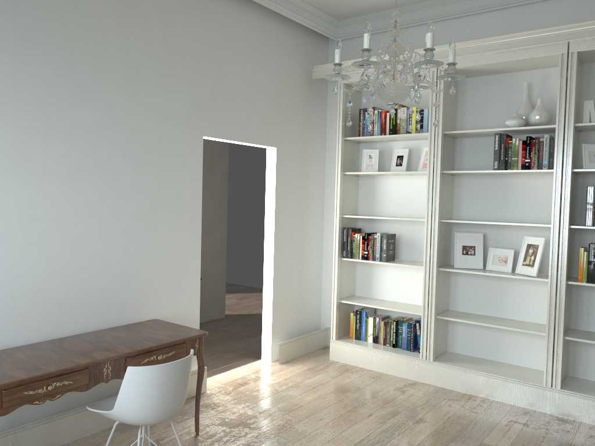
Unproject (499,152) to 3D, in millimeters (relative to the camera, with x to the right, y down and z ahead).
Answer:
(1578, -552, 4026)

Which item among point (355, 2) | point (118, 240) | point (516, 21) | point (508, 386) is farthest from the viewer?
point (355, 2)

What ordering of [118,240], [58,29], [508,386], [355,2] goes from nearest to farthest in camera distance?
[58,29], [118,240], [508,386], [355,2]

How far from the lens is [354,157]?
200 inches

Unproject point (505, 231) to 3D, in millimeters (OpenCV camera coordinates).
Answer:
(1748, 71, 4324)

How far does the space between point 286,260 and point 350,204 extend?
32.8 inches

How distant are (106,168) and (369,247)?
8.07ft

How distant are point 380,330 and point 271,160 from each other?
74.1 inches

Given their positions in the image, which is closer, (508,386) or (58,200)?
(58,200)

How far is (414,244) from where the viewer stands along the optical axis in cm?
482

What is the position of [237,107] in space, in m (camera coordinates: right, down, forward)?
(-0.50, -0.96, 4.31)

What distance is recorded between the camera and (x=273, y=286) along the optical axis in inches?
189

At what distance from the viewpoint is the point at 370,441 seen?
3275mm

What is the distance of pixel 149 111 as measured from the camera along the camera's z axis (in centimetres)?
361

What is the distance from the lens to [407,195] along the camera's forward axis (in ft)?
15.9

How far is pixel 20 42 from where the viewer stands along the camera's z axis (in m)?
2.90

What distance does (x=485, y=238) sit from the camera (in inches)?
174

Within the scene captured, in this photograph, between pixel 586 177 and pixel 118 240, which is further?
pixel 586 177

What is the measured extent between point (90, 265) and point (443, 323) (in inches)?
116

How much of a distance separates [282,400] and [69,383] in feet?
5.81

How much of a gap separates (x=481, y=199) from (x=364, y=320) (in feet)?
5.06

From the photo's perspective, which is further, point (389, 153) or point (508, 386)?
point (389, 153)

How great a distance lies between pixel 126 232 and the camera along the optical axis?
3508 mm
